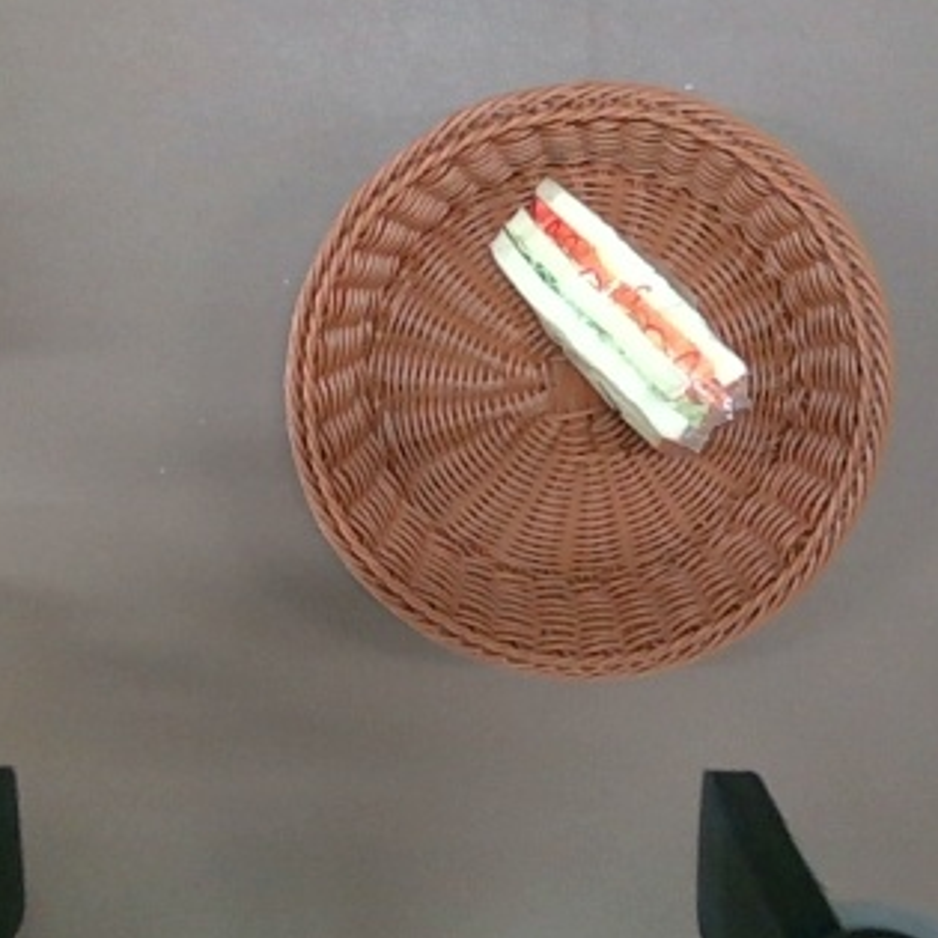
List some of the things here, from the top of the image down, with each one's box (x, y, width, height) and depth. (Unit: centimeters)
1. brown wicker basket: [286, 83, 604, 593], 61.9 cm
2. wrapped sandwich: [491, 179, 259, 271], 51.6 cm

